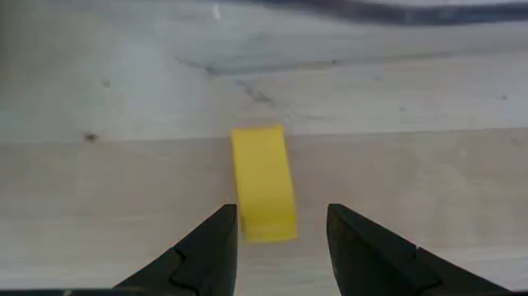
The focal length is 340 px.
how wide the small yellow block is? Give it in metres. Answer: 0.017 metres
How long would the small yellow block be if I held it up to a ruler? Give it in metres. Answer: 0.036 metres
